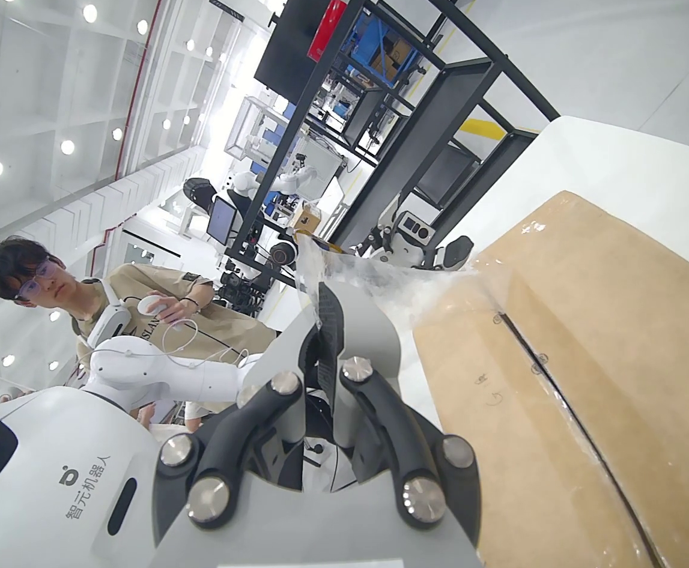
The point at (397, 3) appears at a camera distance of 2.853 m.
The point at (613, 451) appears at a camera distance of 0.175 m.
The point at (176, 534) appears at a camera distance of 0.049 m.
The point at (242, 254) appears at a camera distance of 0.863 m.
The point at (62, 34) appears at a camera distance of 2.723 m.
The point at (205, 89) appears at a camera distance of 4.649 m.
